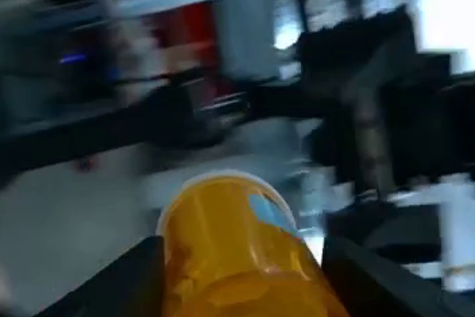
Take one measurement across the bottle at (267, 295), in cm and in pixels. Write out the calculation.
Real size ≈ 3.3 cm
Edge pixels: (165, 296), (334, 295)
Apparent size = sqrt((334 - 165)^2 + (296 - 295)^2) = 169 px
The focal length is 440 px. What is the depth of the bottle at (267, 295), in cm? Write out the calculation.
Depth = focal length * real size / apparent size = 440 * 3.3 / 169 = 8.6 cm
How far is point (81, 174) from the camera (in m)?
4.188
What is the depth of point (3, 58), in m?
2.701
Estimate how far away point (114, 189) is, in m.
5.075
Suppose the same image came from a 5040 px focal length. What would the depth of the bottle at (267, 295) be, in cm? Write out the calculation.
Depth = focal length * real size / apparent size = 5040 * 3.3 / 169 = 98.4 cm
